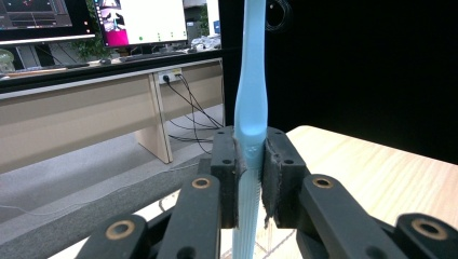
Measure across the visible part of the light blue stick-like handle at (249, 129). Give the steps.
Real size ≈ 1.2 cm
Opposite edges: (234, 129), (265, 129)
Size in pixels = 265 - 234 = 31 px
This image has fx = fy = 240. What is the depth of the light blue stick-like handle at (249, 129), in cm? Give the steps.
Depth = focal length × real size / size in pixels = 240 × 1.2 / 31 = 9.3 cm
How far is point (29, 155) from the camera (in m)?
1.20
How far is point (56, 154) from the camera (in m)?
1.27
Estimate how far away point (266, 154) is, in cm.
8.9
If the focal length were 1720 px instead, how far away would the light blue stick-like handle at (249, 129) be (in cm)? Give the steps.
Depth = focal length × real size / size in pixels = 1720 × 1.2 / 31 = 66.6 cm
